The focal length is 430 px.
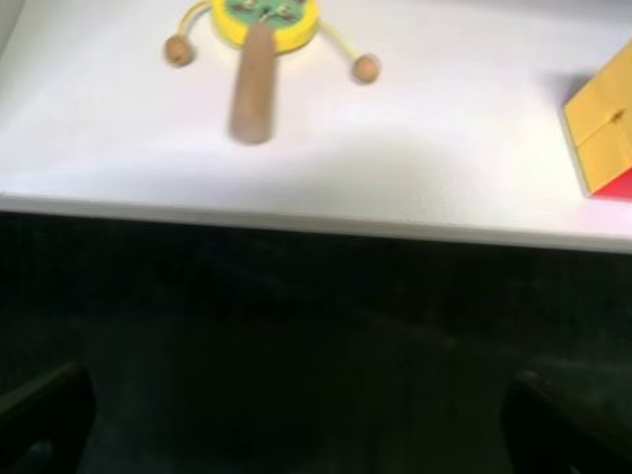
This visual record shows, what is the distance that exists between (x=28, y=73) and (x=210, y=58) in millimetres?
76

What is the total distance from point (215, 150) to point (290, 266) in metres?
0.100

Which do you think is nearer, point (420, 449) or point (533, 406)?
point (533, 406)

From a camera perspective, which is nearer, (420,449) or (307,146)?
(307,146)

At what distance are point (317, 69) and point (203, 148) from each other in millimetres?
70

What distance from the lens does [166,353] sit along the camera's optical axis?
223mm

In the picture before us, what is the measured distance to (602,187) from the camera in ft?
0.617

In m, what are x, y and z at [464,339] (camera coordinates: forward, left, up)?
(0.254, -0.086, -0.060)

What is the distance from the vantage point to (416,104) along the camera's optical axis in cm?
20.4

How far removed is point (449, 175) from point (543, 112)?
70 millimetres

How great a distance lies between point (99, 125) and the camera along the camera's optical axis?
171mm

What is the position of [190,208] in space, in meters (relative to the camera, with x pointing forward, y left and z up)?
(0.162, 0.048, 0.011)

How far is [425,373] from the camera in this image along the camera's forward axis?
24.1 cm

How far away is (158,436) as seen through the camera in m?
0.206

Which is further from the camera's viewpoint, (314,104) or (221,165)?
(314,104)

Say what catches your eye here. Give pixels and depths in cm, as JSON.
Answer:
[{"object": "rattle drum", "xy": [254, 53], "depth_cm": 18.7}]

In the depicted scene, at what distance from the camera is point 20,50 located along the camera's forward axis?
0.591 feet

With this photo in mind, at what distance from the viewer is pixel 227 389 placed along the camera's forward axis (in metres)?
0.220
